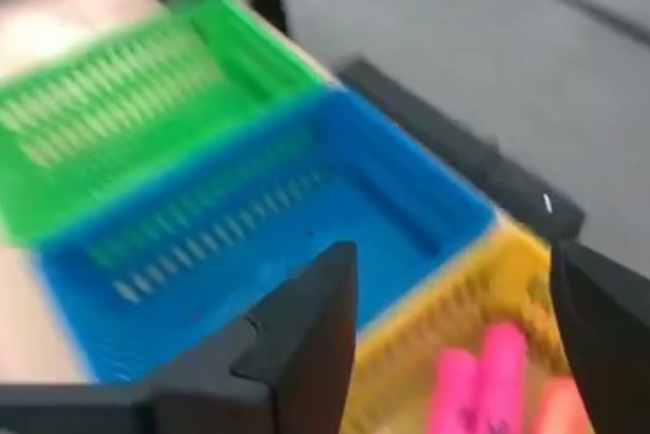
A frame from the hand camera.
Prompt: The distance from the gripper fingertips to the pink marker near (x=497, y=426) is what?
Response: The pink marker near (x=497, y=426) is 0.130 meters away.

Prompt: What is the forward (approach-axis) distance from the jaw tips to the yellow bin near (x=490, y=288)?
Response: 0.104 meters more.

Prompt: Align with the orange highlighter near (x=561, y=422): left or right?
Response: Right, that's it.

Prompt: Align with the yellow bin near (x=490, y=288): left or right?
Response: Should be right.

Prompt: My fingers vs the blue bin near (x=321, y=179): how far apart, left to right?
Response: Maybe 0.053 meters left.

Prompt: Along the gripper's axis, how far is the orange highlighter near (x=561, y=422) ahead of the jaws?
Response: The orange highlighter near (x=561, y=422) is 0.070 meters ahead.

Prompt: With 0.14 meters more along my pointing direction, would I still be short of the blue bin near (x=321, y=179)? Return a boolean.
Response: true

